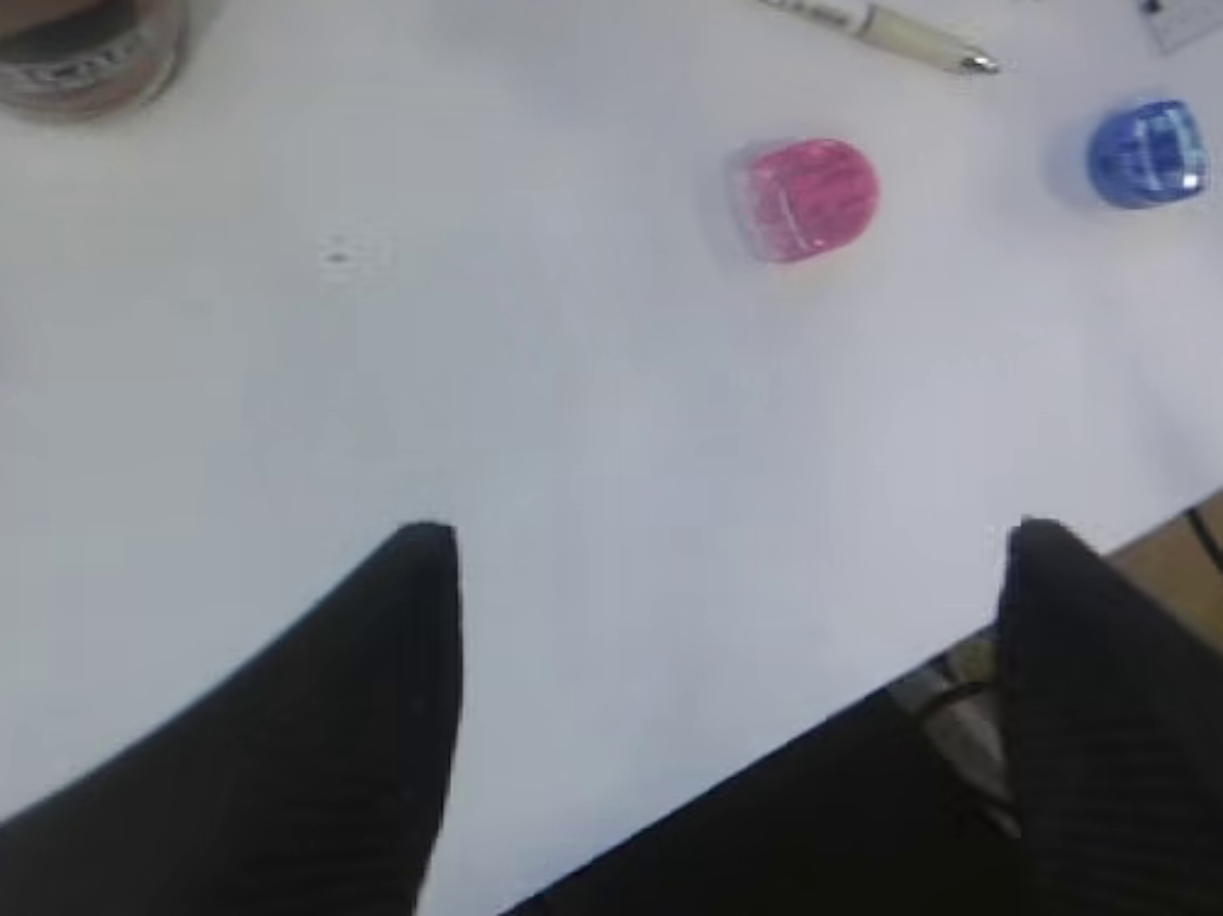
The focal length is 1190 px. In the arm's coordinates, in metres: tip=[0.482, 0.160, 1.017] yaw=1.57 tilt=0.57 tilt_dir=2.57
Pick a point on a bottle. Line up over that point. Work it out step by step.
Bottle: at (57, 1)
Spot straight below the gripper: (449, 476)
Error right in the image ≈ -0.092 m
Error up in the image ≈ 0.102 m
Image right, in the arm's axes = (cos(yaw), sin(yaw)) = (cos(1.57), sin(1.57)) = (0.001, 1.000)
Image up, in the arm's axes = (-sin(yaw), cos(yaw)) = (-1.000, 0.001)
Move = error right × image right + error up × image up = -0.092 × (0.001, 1.000) + 0.102 × (-1.000, 0.001) = (-0.102, -0.092) m
New position = tip + move = (0.482, 0.160) + (-0.102, -0.092) = (0.380, 0.068) m
Length of the move = √((-0.102)² + (-0.092)²) = 0.137 m
Lined up already (within 0.02 m)? 0.137 ≥ 0.02, so no
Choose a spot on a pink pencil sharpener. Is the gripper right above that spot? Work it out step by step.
Pink pencil sharpener: at (810, 196)
Spot straight below the gripper: (449, 476)
Error right in the image ≈ 0.109 m
Error up in the image ≈ 0.089 m
Image right, in the arm's axes = (cos(yaw), sin(yaw)) = (cos(1.57), sin(1.57)) = (0.001, 1.000)
Image up, in the arm's axes = (-sin(yaw), cos(yaw)) = (-1.000, 0.001)
Move = error right × image right + error up × image up = 0.109 × (0.001, 1.000) + 0.089 × (-1.000, 0.001) = (-0.089, 0.109) m
New position = tip + move = (0.482, 0.160) + (-0.089, 0.109) = (0.393, 0.269) m
Length of the move = √((-0.089)² + 0.109²) = 0.141 m
Lined up (within 0.02 m)? 0.141 ≥ 0.02, so no
